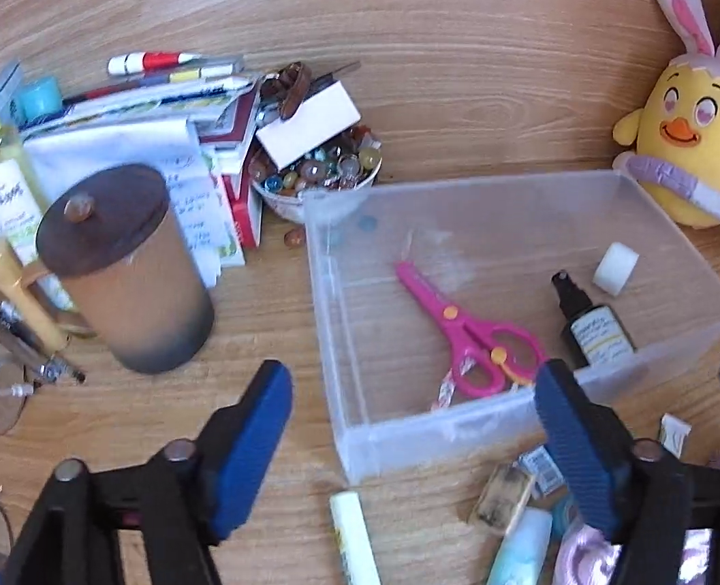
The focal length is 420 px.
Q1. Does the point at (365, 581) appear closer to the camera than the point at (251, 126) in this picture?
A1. yes

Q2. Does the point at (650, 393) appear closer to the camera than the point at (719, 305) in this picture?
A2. no

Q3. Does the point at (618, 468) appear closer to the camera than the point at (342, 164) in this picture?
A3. yes

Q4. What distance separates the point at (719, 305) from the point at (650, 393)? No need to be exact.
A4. ~8 centimetres

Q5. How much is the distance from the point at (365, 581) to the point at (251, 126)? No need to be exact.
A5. ~29 centimetres

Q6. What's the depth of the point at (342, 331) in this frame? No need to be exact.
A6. ~28 centimetres

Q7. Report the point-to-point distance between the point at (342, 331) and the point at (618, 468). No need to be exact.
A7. ~23 centimetres

